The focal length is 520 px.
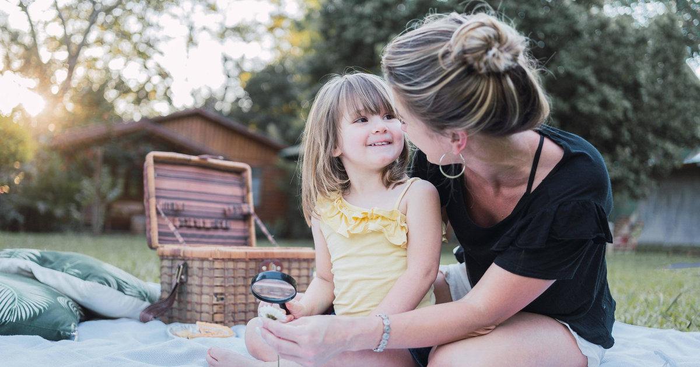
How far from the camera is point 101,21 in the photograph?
13047mm

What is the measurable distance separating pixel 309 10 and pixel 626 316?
1441 cm

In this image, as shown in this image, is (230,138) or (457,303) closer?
(457,303)

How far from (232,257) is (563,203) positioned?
1933 millimetres

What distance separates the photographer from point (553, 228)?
152cm

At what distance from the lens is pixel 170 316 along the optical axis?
9.88 ft

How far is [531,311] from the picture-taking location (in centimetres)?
178

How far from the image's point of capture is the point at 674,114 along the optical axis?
40.7ft

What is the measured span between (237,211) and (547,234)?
2820mm

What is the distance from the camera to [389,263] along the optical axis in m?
1.89

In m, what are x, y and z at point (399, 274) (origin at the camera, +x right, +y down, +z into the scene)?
(0.18, 0.33, 1.88)

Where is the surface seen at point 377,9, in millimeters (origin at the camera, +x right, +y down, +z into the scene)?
(669, -4218, 12641)

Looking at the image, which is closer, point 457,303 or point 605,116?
point 457,303

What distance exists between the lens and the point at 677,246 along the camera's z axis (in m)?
14.5

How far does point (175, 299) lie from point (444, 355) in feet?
6.19

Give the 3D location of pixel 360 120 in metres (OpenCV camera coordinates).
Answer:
(0.04, -0.24, 2.02)

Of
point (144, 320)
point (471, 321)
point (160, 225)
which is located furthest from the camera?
point (160, 225)

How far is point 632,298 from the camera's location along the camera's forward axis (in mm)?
3975

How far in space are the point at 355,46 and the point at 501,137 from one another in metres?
12.3

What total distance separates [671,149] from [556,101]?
3.54m

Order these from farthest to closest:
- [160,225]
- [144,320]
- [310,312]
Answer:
[160,225] > [144,320] > [310,312]

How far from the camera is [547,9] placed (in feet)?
38.4

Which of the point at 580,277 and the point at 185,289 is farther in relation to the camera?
the point at 185,289
